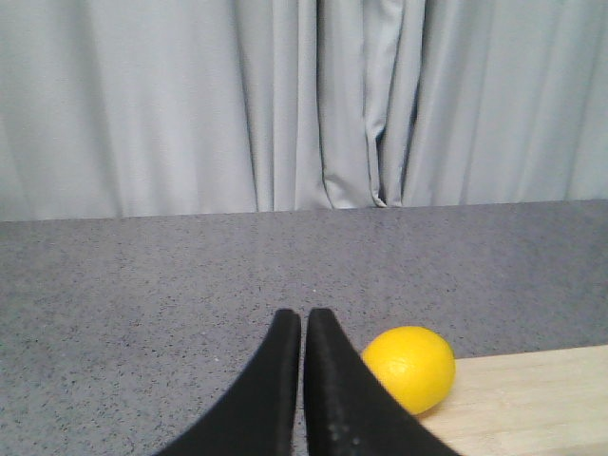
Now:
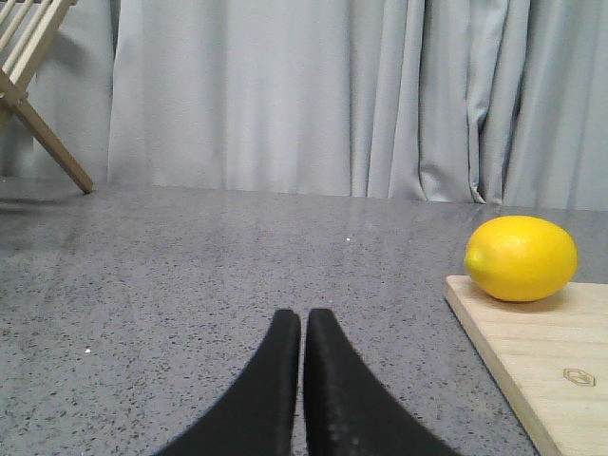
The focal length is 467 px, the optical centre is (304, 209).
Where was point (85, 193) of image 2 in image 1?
out of view
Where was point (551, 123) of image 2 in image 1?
[446, 127]
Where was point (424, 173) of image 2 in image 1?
[328, 181]
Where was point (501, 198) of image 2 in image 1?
[400, 200]
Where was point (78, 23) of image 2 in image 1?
out of view
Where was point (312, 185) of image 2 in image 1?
[215, 203]
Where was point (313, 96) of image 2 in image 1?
[207, 116]
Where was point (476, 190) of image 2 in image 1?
[377, 197]
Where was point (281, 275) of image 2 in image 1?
[183, 375]
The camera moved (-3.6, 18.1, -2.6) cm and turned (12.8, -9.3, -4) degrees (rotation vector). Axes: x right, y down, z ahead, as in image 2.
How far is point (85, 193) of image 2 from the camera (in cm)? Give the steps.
Same point in image 1: out of view, so can't triangulate
Estimated depth ≈ 67.0 cm
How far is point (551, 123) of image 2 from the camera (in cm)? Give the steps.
Same point in image 1: (446, 127)
Lens distortion: small
Corrected for the turn = (446, 127) rotated by (-12.8, 9.3, 4) degrees = (534, 244)
Disparity in y = 244 - 123 = 121 px
Pixels from centre = 244 - 209 = 35 px
Depth = (focal length · move down - pixels from centre · move ahead) / disparity = (467 · 18.1 - 35 · (-2.6)) / 121 = (8452.7 - (-91)) / 121 = 8543.7 / 121 = 70.6 cm
